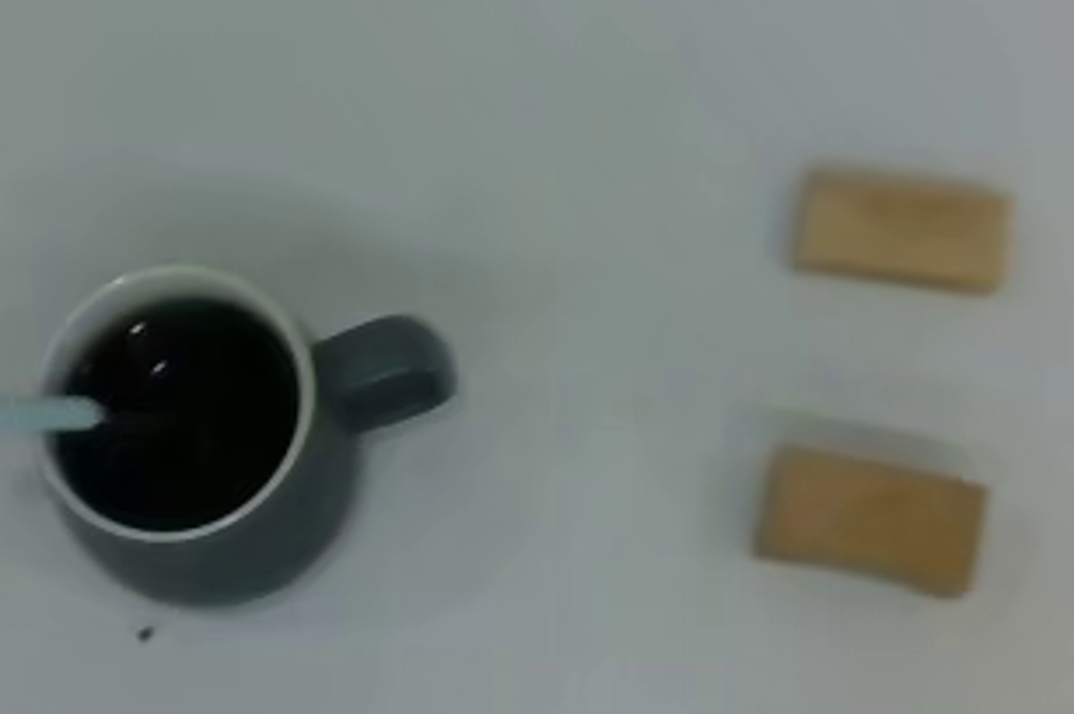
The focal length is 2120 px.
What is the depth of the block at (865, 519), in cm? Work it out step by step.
Real size ≈ 6.0 cm
Edges: (768, 497), (976, 544)
Apparent size = √((976 - 768)² + (544 - 497)²) = 213 px
Distance = focal length × real size / apparent size = 2120 × 6.0 / 213 = 59.7 cm
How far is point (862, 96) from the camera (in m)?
0.69
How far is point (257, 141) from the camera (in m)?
0.72
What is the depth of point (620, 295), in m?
0.68
